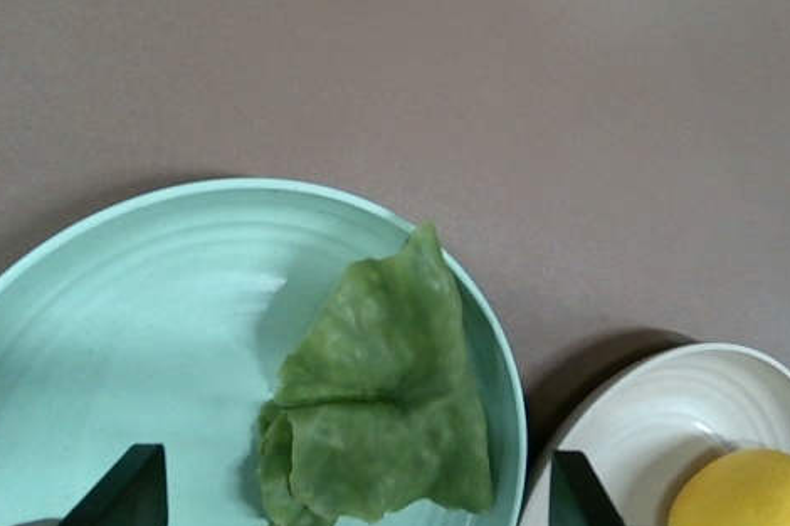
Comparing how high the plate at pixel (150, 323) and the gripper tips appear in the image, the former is higher.
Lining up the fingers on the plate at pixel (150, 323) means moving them 6.8 cm left and 3.1 cm up.
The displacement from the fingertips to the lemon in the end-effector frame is 15.0 cm right, 5.3 cm down and 8.3 cm forward.
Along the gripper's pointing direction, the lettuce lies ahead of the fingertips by 5.4 cm.
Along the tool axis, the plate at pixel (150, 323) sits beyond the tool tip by 4.2 cm.
